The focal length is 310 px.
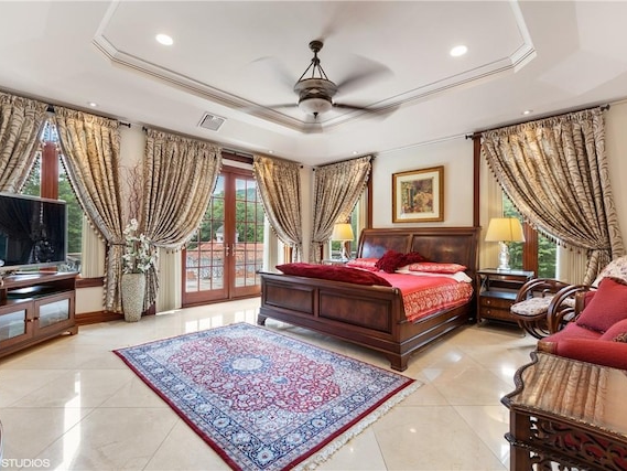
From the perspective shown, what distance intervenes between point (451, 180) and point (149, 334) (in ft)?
15.6

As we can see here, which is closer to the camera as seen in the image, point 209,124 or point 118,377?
point 118,377

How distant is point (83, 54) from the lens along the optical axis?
115 inches

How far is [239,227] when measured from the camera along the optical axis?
582cm

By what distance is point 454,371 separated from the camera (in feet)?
9.30

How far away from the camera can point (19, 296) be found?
3.20 metres

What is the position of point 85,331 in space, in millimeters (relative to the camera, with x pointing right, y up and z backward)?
(-2804, -1179, -3862)

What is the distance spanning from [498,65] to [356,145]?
8.23ft

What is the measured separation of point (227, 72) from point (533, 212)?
4098mm

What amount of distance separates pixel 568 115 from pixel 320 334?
158 inches

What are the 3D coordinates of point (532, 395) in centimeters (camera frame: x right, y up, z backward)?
(78, -57, -113)

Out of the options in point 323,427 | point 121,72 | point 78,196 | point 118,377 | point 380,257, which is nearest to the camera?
point 323,427

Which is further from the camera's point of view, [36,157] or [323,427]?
[36,157]

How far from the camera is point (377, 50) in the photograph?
3005mm

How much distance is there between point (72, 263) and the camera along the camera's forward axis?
13.3 ft

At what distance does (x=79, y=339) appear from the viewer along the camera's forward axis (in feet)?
11.7

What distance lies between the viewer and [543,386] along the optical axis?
3.92ft

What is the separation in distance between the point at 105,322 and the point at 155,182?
2028 mm

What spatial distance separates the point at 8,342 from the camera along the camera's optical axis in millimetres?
2909

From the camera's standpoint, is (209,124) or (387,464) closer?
(387,464)

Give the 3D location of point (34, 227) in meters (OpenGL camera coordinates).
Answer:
(-2.95, 0.08, -3.32)

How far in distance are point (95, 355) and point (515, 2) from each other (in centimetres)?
470

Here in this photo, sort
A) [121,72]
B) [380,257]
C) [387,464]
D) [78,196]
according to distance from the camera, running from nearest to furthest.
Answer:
[387,464] < [121,72] < [78,196] < [380,257]
